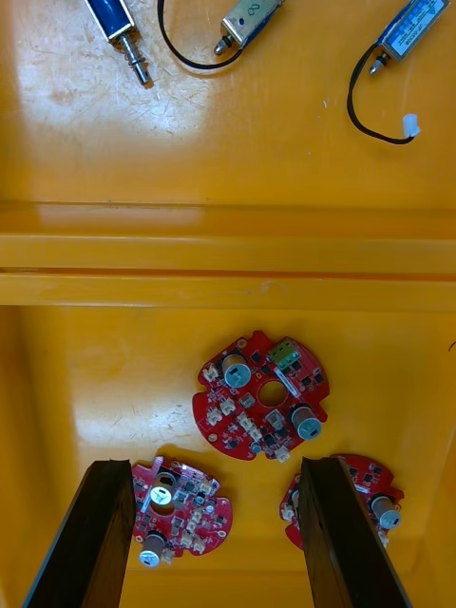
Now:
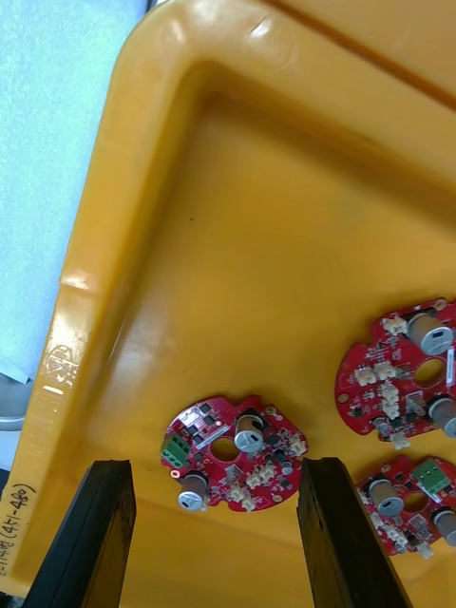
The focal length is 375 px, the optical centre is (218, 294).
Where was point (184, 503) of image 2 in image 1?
[146, 562]
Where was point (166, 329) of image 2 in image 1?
[72, 430]
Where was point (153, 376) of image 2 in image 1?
[83, 467]
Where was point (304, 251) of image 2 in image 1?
[128, 344]
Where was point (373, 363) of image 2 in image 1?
[218, 403]
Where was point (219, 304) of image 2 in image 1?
[96, 400]
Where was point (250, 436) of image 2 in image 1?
[159, 491]
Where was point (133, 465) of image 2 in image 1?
hidden
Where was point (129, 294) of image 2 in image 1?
[35, 416]
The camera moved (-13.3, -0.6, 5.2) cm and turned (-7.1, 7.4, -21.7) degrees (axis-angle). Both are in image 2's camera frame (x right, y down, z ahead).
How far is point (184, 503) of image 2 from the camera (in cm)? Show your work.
Same point in image 1: (146, 562)
Lens distortion: small
Corrected for the turn = (146, 562) rotated by (7.1, -7.4, 21.7) degrees = (18, 457)
Parallax in x = 18 - 184 = -166 px
Pixels from centre = 18 - 218 = -200 px
Depth = (focal length * move right - pixels from centre * move ahead) / parallax = (375 * (-13.3) - (-200) * 5.2) / (-166) = (-4987.5 - (-1040)) / (-166) = -3947.5 / (-166) = 23.8 cm
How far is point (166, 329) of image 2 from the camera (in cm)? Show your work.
Same point in image 1: (72, 430)
Lens distortion: small
Corrected for the turn = (72, 430) rotated by (7.1, -7.4, 21.7) degrees = (-15, 313)
Parallax in x = -15 - 166 = -181 px
Pixels from centre = -15 - 218 = -233 px
Depth = (focal length * move right - pixels from centre * move ahead) / parallax = (375 * (-13.3) - (-233) * 5.2) / (-181) = (-4987.5 - (-1211.6)) / (-181) = -3775.9 / (-181) = 20.9 cm
